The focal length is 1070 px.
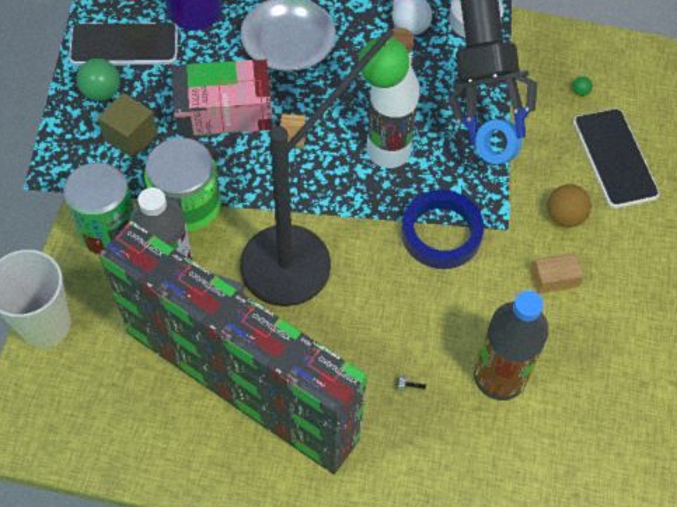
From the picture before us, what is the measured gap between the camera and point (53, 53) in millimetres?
2320

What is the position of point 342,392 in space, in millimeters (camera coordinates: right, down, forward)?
(4, 139, 1070)

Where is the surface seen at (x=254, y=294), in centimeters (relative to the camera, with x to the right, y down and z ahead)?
(-10.4, 5.2, 134.2)

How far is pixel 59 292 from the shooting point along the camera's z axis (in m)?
1.223

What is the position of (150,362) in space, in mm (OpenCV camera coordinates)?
(-226, 131, 1303)

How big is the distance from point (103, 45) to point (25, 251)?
402 millimetres

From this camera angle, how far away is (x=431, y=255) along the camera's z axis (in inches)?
53.24

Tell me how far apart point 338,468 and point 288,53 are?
0.610 meters

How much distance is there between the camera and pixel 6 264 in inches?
49.09

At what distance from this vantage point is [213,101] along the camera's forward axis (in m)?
1.412

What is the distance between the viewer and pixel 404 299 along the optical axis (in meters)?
1.350

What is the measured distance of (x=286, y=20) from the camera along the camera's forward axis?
61.25 inches

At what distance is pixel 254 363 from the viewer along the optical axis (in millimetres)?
1099

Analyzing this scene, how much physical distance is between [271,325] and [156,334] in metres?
0.195

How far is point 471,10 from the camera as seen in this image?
1320mm

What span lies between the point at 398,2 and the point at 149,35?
35.6 cm
